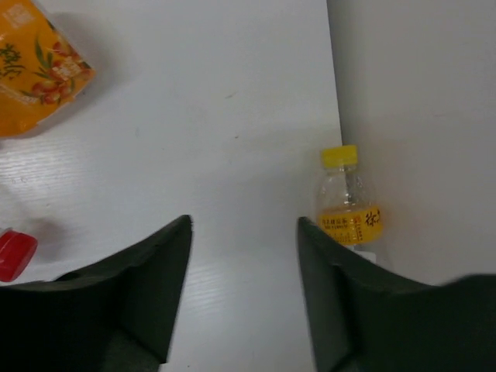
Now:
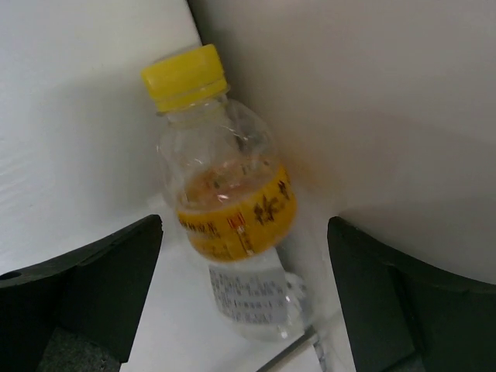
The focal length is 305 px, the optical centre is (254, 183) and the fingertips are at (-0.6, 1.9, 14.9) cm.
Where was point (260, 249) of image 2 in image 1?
[366, 239]
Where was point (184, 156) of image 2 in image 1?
[331, 187]
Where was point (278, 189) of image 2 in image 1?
[377, 212]
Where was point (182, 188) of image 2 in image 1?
[327, 201]
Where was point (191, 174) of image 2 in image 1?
[333, 196]
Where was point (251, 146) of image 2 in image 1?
[366, 190]
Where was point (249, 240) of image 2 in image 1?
[361, 231]
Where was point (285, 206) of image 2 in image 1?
[378, 222]
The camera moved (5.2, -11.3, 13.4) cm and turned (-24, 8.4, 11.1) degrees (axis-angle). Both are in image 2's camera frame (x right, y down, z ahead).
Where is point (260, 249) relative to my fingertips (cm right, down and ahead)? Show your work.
Match in image 1: (366, 239)
Lens distortion: small
Corrected for the turn = (366, 239) rotated by (24, -8.4, -11.1) degrees = (315, 92)
Shift in y = 92 − 249 = -157 px
Pixels from centre = 92 − 183 = -91 px
Depth = (focal length × move down − pixels from centre × move ahead) / shift = (305 × (-11.3) − (-91) × 13.4) / (-157) = (-3446.5 − (-1219.4)) / (-157) = -2227.1 / (-157) = 14.2 cm
Right of the camera = (x − centre x) × depth / focal length = (260 − 254) × 14.2 / 305 = 0.3 cm
Down from the camera = (y − centre y) × depth / focal length = (249 − 183) × 14.2 / 305 = 3.1 cm
Offset = (right, down, depth) − fingertips = (0.3, 3.1, 14.2) − (-0.6, 1.9, 14.9) = (0.9, 1.2, -0.7) cm
Would closing now pinch that exact spot? yes
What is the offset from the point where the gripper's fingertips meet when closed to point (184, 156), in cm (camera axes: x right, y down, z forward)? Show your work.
Match in image 1: (331, 187)
Lens distortion: small
Corrected for the turn = (331, 187) rotated by (24, -8.4, -11.1) degrees = (276, 42)
Shift in y = 42 − 156 = -114 px
Pixels from centre = 42 − 183 = -141 px
Depth = (focal length × move down − pixels from centre × move ahead) / shift = (305 × (-11.3) − (-141) × 13.4) / (-114) = (-3446.5 − (-1889.4)) / (-114) = -1557.1 / (-114) = 13.7 cm
Right of the camera = (x − centre x) × depth / focal length = (184 − 254) × 13.7 / 305 = -3.1 cm
Down from the camera = (y − centre y) × depth / focal length = (156 − 183) × 13.7 / 305 = -1.2 cm
Offset = (right, down, depth) − fingertips = (-3.1, -1.2, 13.7) − (-0.6, 1.9, 14.9) = (-2.5, -3.1, -1.2) cm
Would closing now pinch that exact spot? no
